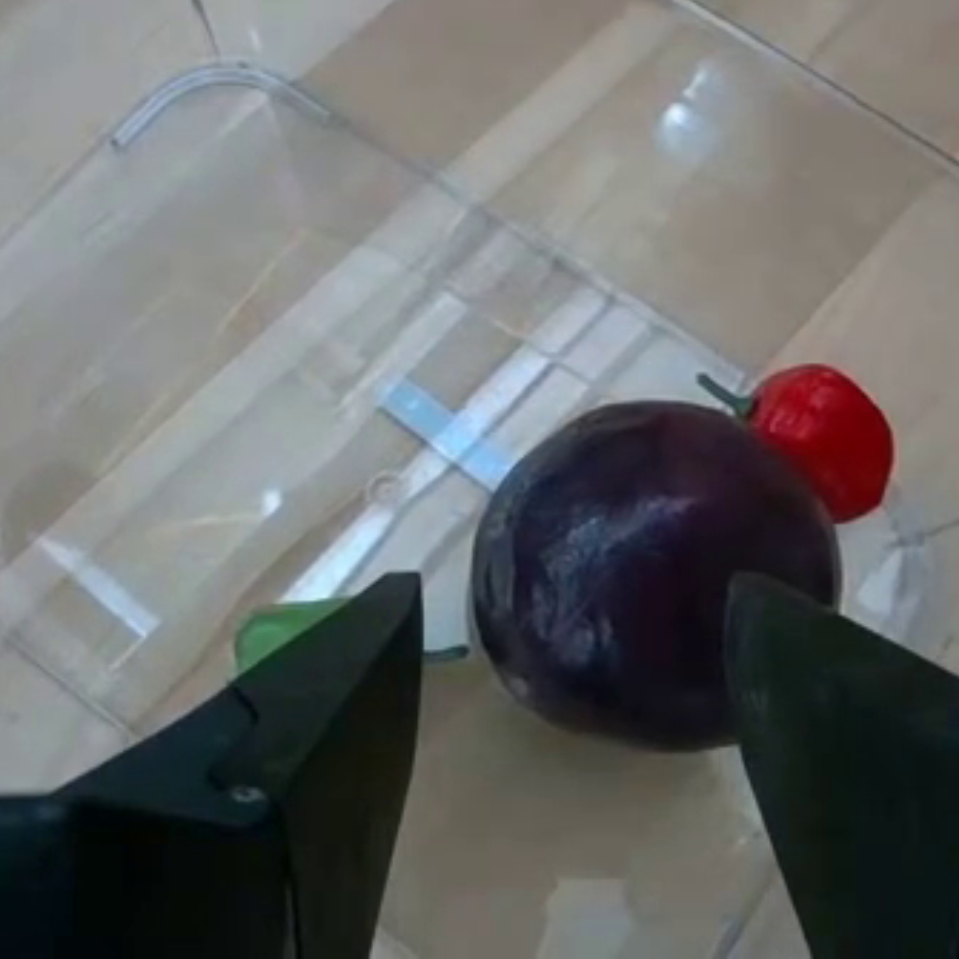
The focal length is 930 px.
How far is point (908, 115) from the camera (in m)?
0.248
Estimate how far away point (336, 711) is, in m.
0.070
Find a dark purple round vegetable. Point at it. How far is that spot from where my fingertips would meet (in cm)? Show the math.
Where the fingertips would meet: pixel (583, 617), depth ~ 11.0 cm
Dark purple round vegetable: pixel (651, 505), depth ~ 15.0 cm
Ahead = object depth - fingertip depth = 15.0 - 11.0 = 4.0 cm
Right of the fingertips ~ 1.5 cm
Down from the fingertips ~ -1.1 cm
Straight-line distance = sqrt(ahead**2 + right**2 + down**2) = sqrt(4.0**2 + 1.5**2 + (-1.1)**2) = 4.4 cm
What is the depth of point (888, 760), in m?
0.070
